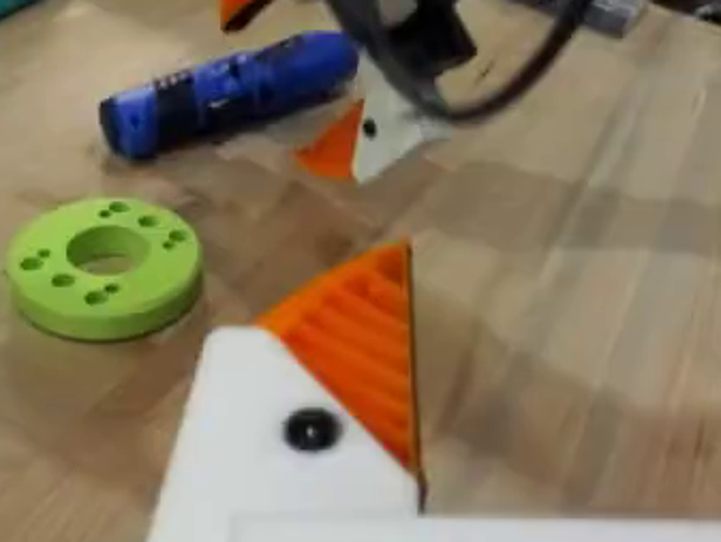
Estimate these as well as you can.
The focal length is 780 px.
From the viewpoint of this photo, pixel <221, 97> is 19.7 inches away.
The z-distance from the camera to pixel <664, 378> is 16.0 inches.
Seen from the camera, of pixel <668, 71> and pixel <78, 523> the further one is pixel <668, 71>.
Measured in 3D, the distance from pixel <668, 71> to pixel <221, 97> is 18.0 inches.
The photo places pixel <26, 435> at a depth of 12.9 inches.
Seen from the camera, pixel <608, 343> lies at a depth of 16.6 inches.
